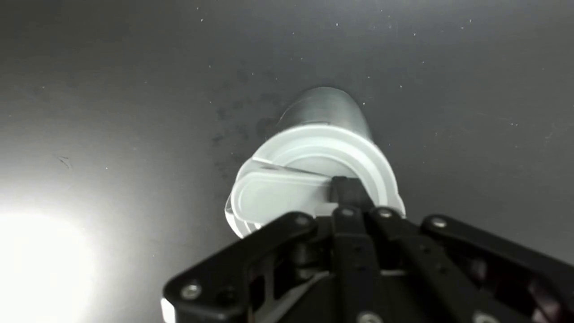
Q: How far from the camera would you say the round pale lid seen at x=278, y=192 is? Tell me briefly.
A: Depth: 17.8 cm.
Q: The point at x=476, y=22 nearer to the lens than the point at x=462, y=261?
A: No.
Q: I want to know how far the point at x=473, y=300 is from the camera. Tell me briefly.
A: I'd estimate 7.5 cm.
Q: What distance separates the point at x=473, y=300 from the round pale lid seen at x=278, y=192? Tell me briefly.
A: roughly 11.5 cm
